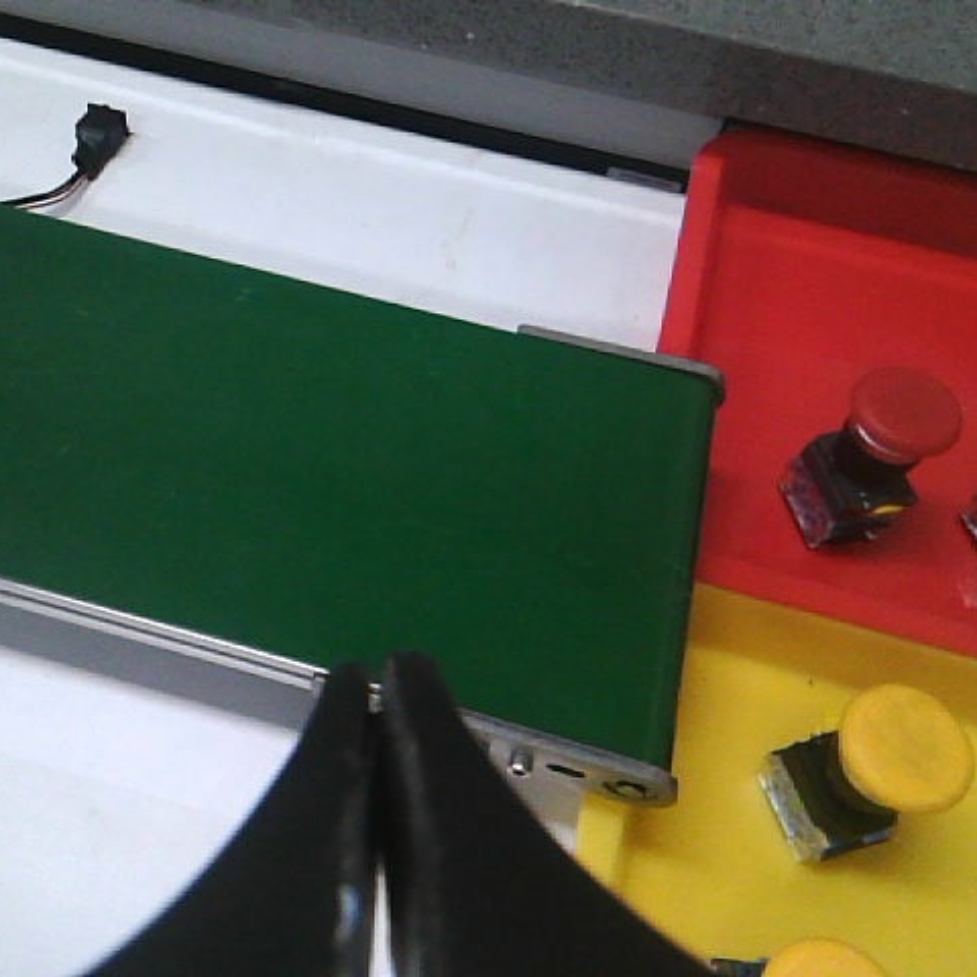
Between saying the yellow-capped button seen at <876, 770> is on the photo's right and saying it is on the photo's left, which is accurate, the second or the first?
The first.
Plotting raw top-origin pixel (x, y) centers on a standard y-up chart, which point sits nearer the chart's bottom, the yellow-capped button seen at <876, 770> or the red-capped button seen at <872, 458>?
The red-capped button.
